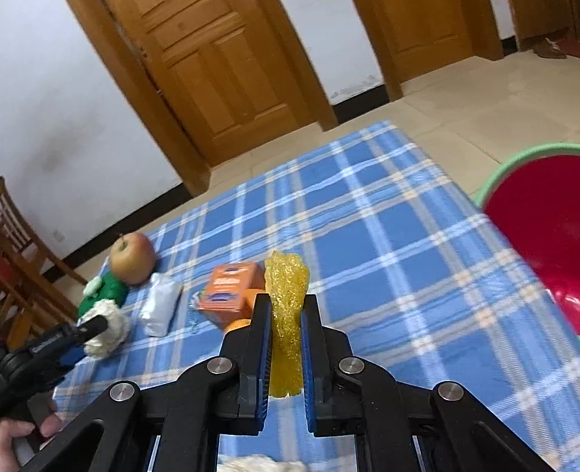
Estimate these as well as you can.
Q1. Which is the more distant of the spot at pixel 152,120 and the spot at pixel 446,187? Answer in a sentence.
A1. Between the spot at pixel 152,120 and the spot at pixel 446,187, the one lying at greater depth is the spot at pixel 152,120.

Q2. Depth comparison between the spot at pixel 185,395 and the spot at pixel 399,328: which is farther? Answer in a sentence.
A2. Given the spot at pixel 185,395 and the spot at pixel 399,328, the farther one from the lens is the spot at pixel 399,328.

Q3. Out of the spot at pixel 300,72 and the spot at pixel 438,157, which is closer in? Answer in a sentence.
A3. Between the spot at pixel 300,72 and the spot at pixel 438,157, the one that comes first in depth is the spot at pixel 438,157.

Q4. Determine the distance from the spot at pixel 365,45 to the spot at pixel 152,120. Answer in a sentence.
A4. The segment joining the spot at pixel 365,45 and the spot at pixel 152,120 has a length of 1.272 m.

